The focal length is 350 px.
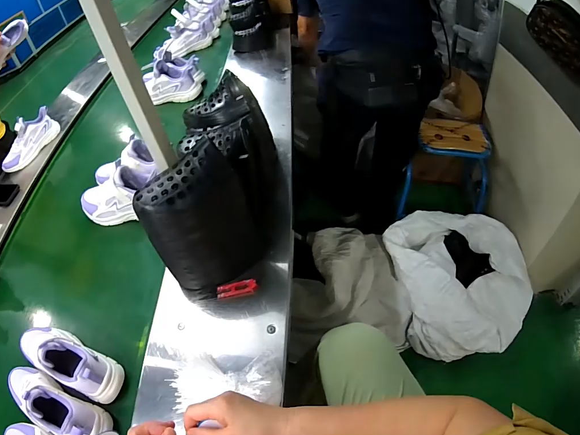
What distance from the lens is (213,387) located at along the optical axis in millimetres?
465

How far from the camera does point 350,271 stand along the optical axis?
1.16 metres

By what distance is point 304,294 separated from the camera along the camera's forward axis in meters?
1.18

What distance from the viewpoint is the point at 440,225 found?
1217mm

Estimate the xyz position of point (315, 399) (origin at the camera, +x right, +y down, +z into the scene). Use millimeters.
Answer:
(55, 323, 571)

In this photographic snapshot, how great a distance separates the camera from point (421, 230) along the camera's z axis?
1.27 m

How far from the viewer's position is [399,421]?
314mm

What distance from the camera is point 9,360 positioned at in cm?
53.7

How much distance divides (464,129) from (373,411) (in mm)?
1152

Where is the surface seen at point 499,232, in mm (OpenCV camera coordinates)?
(753, 41, 1092)

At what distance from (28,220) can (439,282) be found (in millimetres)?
1296

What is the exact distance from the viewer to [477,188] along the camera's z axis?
144.7 centimetres

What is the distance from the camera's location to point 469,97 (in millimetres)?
1415

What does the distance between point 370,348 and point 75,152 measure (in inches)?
43.32

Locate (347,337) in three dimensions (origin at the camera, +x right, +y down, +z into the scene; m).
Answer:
(0.101, 0.198, 0.557)
